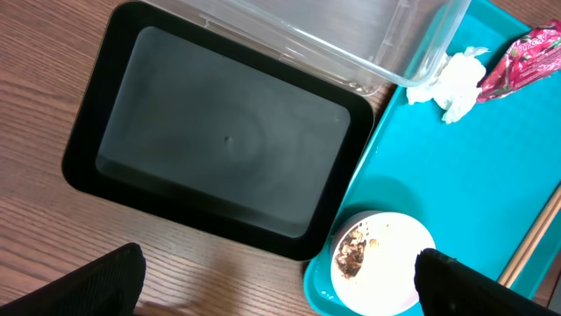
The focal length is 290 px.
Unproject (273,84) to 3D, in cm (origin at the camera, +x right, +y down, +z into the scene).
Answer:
(-0.9, -8.2, 31.5)

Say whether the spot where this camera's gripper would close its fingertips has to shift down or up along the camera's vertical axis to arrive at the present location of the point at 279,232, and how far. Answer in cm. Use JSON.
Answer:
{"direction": "down", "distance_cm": 5.2}

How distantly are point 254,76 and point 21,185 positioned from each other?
274 mm

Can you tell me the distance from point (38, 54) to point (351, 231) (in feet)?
1.240

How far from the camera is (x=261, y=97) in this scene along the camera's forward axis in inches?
12.41

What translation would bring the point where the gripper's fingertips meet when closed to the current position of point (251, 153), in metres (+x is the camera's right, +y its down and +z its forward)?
(-0.034, -0.041, 0.226)

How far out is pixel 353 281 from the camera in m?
0.330

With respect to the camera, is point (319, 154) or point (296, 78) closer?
point (296, 78)

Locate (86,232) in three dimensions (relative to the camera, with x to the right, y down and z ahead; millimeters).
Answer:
(-216, 80, 312)

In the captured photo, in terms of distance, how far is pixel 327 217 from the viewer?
0.325 meters

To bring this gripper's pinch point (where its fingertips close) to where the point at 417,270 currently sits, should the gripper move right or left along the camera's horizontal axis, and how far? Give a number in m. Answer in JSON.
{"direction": "right", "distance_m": 0.047}

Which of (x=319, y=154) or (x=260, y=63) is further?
(x=319, y=154)

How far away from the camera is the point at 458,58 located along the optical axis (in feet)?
1.003

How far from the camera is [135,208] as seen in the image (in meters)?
0.300

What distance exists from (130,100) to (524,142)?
47.8 centimetres

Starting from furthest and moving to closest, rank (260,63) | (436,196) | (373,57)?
(436,196)
(373,57)
(260,63)

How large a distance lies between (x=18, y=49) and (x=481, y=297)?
1.332 ft

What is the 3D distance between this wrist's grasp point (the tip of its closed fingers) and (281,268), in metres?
0.267

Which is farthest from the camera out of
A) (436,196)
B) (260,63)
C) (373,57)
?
(436,196)

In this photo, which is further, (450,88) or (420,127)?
(420,127)

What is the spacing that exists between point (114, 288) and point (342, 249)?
0.283 metres

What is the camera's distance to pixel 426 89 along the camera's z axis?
1.046 ft

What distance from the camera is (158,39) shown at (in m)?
0.295

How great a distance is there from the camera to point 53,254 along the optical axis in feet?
1.020

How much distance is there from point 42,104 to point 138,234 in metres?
0.168

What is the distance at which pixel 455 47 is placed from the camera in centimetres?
33.4

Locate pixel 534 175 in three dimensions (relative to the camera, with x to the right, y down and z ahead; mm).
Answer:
(330, 21, 369)
